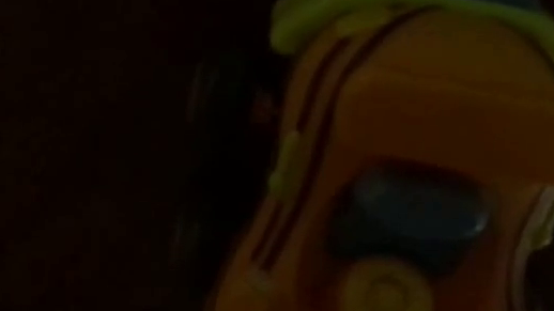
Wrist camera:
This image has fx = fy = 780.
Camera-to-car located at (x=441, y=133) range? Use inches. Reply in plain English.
Its depth is about 6.0 inches.
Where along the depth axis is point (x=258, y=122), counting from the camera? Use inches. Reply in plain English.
It's 7.5 inches away.
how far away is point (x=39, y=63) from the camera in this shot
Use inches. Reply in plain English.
8.0 inches from the camera.
